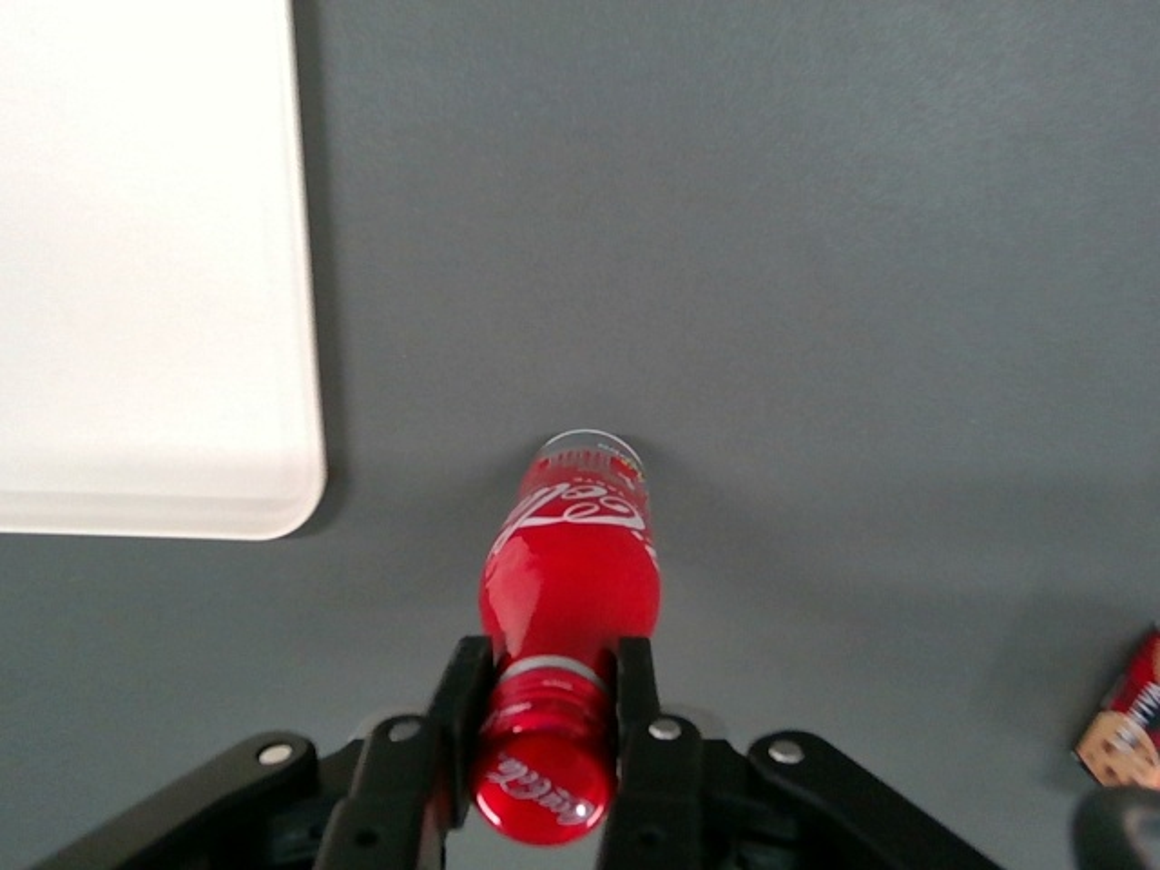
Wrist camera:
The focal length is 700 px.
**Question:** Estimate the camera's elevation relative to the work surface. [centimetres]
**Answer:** Approximately 29.9 cm

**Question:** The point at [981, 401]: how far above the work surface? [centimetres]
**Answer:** Approximately 0.0 cm

